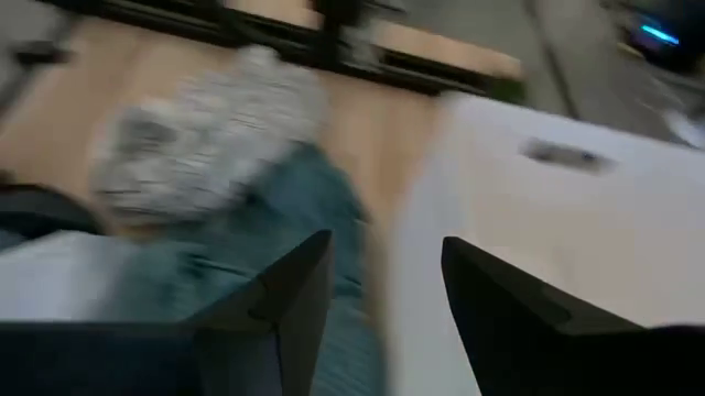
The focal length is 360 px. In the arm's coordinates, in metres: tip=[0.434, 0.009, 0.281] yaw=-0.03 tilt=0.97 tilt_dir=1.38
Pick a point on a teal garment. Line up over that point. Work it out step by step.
Teal garment: at (302, 201)
Going straight down, the gripper lands at: (296, 378)
Error right in the image ≈ -0.015 m
Error up in the image ≈ 0.154 m
Image right, in the arm's axes = (cos(yaw), sin(yaw)) = (cos(-0.03), sin(-0.03)) = (1.000, -0.030)
Image up, in the arm's axes = (-sin(yaw), cos(yaw)) = (0.030, 1.000)
Move = error right × image right + error up × image up = -0.015 × (1.000, -0.030) + 0.154 × (0.030, 1.000) = (-0.010, 0.154) m
Target = tip + move = (0.434, 0.009) + (-0.010, 0.154) = (0.424, 0.163) m
Length of the move = √((-0.010)² + 0.154²) = 0.154 m
Already lined up (within 0.02 m)? 0.154 ≥ 0.02, so no
